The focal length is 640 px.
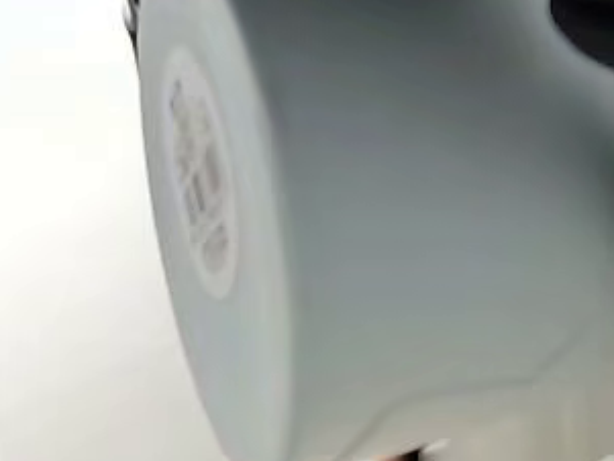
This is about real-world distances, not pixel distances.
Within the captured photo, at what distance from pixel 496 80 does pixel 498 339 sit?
33mm

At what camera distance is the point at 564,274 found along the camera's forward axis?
80mm

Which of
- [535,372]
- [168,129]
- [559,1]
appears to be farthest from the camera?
[168,129]

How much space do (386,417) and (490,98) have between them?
42mm

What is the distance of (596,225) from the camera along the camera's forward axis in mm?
80

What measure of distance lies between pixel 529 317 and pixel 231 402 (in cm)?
4.6

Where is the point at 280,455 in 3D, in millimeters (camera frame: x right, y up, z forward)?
(-3, -28, 82)

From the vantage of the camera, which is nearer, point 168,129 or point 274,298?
point 274,298

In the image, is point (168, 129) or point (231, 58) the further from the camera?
point (168, 129)

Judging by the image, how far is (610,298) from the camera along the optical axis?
0.083 meters

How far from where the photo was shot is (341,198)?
0.236 feet

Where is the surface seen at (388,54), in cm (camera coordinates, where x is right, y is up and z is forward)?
(1.0, 2.2, 7.7)

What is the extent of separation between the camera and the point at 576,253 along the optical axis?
80 mm

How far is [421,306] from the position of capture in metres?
0.075

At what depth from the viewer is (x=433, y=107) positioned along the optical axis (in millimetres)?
76

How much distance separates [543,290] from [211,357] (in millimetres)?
53

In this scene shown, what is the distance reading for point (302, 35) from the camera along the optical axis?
0.076m

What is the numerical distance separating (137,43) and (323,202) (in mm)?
74

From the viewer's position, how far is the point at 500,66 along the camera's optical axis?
78 millimetres

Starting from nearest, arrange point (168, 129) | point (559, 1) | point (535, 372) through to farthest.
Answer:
point (559, 1) < point (535, 372) < point (168, 129)

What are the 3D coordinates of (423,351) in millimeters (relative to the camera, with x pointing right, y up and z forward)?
(14, -15, 77)

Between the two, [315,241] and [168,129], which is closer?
[315,241]
